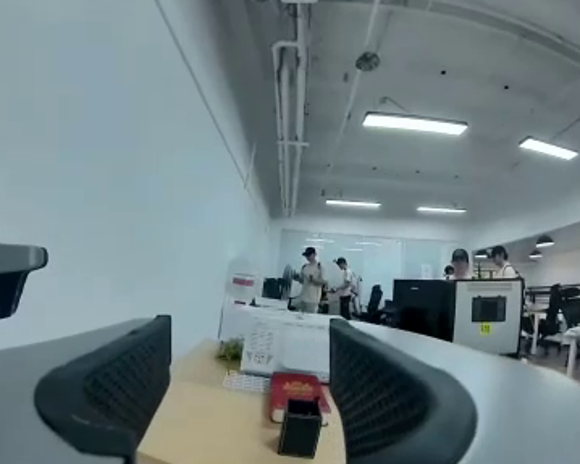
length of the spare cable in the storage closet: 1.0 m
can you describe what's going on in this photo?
it's an office-like room with white walls, bright ceiling lights and exposed pipes, seen from just behind a pair of black gripper fingers. a light wooden desk in front holds a few items, including a small plant and some papers. several people, some wearing caps, are standing around in the background.

From where the camera stands, is the red book near (x=296, y=393) or the pen holder near (x=299, y=427) closer?
the pen holder

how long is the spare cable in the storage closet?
the spare cable is 1.0 m long.

Camera-to-spot at pixel (x=235, y=262) range?
about 7.7 feet

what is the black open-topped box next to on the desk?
it's next to the red book.

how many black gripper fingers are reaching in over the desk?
two

Work out which of the spot at pixel (x=267, y=102) and the spot at pixel (x=244, y=91) is closer to the camera.
the spot at pixel (x=244, y=91)

